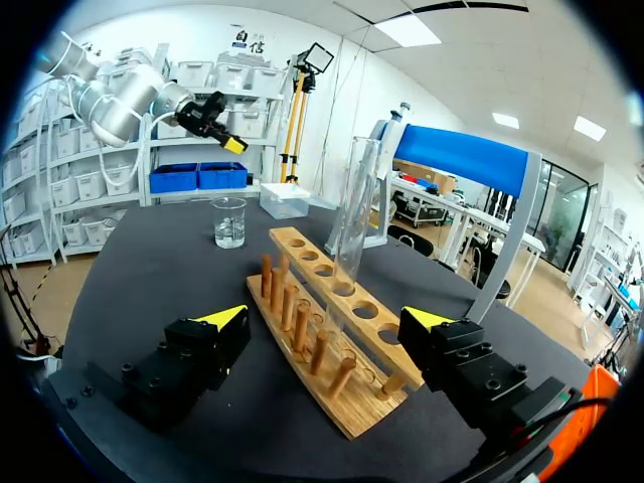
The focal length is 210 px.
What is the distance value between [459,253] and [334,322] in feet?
10.061

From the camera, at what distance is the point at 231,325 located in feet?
0.267

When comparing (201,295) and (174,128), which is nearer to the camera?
(201,295)

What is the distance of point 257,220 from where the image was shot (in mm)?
509

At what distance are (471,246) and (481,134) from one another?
3706 millimetres

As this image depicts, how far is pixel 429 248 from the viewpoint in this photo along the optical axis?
3.556 feet

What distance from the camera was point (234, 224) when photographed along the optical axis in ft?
1.151

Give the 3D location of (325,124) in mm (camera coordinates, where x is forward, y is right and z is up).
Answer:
(2427, -11, 1398)

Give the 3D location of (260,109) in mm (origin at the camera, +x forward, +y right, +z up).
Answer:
(1392, -517, 983)

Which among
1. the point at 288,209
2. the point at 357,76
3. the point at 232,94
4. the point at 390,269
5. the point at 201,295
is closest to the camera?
the point at 201,295

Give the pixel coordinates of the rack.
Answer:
(387, 341)

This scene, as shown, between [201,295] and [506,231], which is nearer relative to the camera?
[201,295]

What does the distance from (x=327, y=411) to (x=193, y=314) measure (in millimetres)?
189

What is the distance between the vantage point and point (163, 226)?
0.391 m

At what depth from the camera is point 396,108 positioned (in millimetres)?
2945

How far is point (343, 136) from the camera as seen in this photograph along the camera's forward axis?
2.653 metres

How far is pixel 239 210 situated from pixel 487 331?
0.468 meters

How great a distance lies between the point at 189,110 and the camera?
341mm
